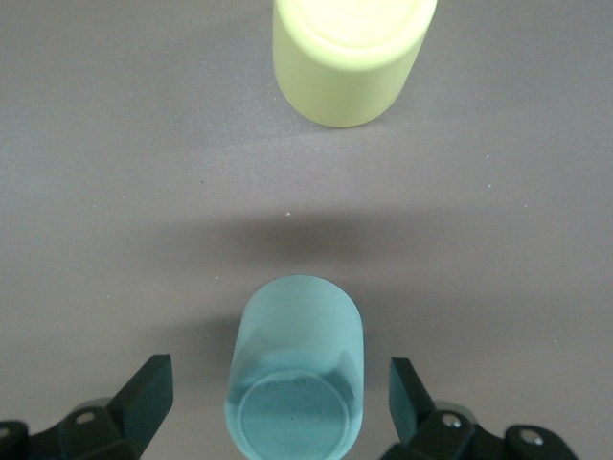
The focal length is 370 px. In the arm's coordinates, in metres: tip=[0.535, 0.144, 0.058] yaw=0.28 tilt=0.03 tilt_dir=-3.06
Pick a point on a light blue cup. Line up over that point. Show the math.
Light blue cup: at (294, 402)
Spot straight below the gripper: (284, 366)
Gap right in the picture ≈ 0.005 m
Gap up in the picture ≈ -0.003 m
Picture right, in the arm's axes = (cos(yaw), sin(yaw)) = (cos(0.28), sin(0.28)) = (0.961, 0.276)
Picture up, in the arm's axes = (-sin(yaw), cos(yaw)) = (-0.276, 0.961)
Move = gap right × picture right + gap up × picture up = 0.005 × (0.961, 0.276) + (-0.003) × (-0.276, 0.961) = (0.006, -0.002) m
Goal = tip + move = (0.535, 0.144) + (0.006, -0.002) = (0.541, 0.142) m
Distance to move = √(0.006² + (-0.002)²) = 0.006 m
Lined up already (within 0.02 m)? 0.006 < 0.02, so yes
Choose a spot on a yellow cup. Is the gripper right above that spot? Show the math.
Yellow cup: at (343, 53)
Spot straight below the gripper: (284, 366)
Gap right in the picture ≈ 0.024 m
Gap up in the picture ≈ 0.124 m
Picture right, in the arm's axes = (cos(yaw), sin(yaw)) = (cos(0.28), sin(0.28)) = (0.961, 0.276)
Picture up, in the arm's axes = (-sin(yaw), cos(yaw)) = (-0.276, 0.961)
Move = gap right × picture right + gap up × picture up = 0.024 × (0.961, 0.276) + 0.124 × (-0.276, 0.961) = (-0.011, 0.126) m
Goal = tip + move = (0.535, 0.144) + (-0.011, 0.126) = (0.524, 0.270) m
Distance to move = √((-0.011)² + 0.126²) = 0.126 m
Lined up (within 0.02 m)? 0.126 ≥ 0.02, so no
